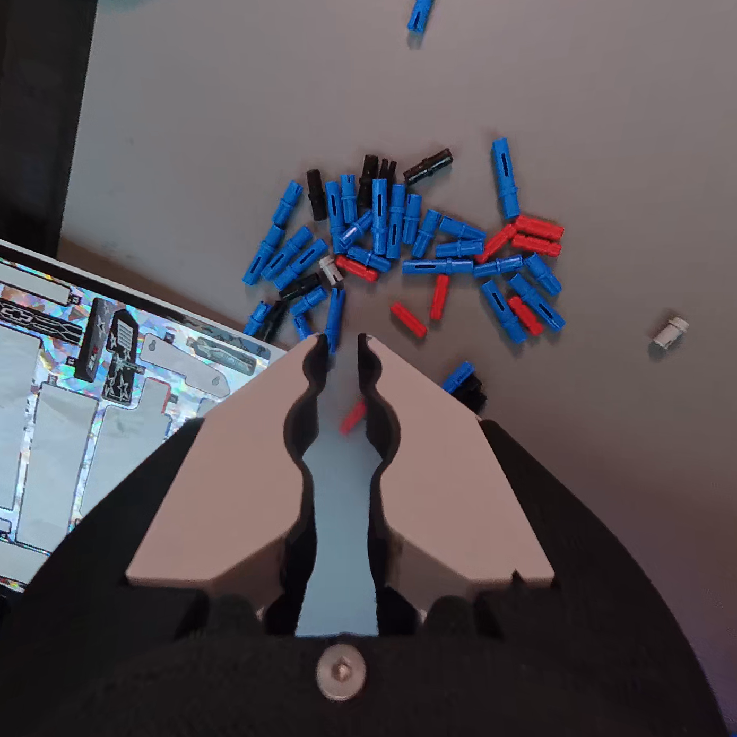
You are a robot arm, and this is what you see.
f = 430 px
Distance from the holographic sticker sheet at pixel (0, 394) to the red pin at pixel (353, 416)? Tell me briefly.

Roughly 143 mm.

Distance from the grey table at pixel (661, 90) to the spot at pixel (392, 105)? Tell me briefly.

Roughly 81 mm.

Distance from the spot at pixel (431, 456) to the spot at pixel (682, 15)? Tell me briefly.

Roughly 149 mm.

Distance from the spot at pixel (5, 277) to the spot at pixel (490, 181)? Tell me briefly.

Roughly 180 mm.

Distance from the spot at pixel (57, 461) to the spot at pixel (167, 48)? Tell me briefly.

Roughly 166 mm.

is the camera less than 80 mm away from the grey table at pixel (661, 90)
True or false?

false

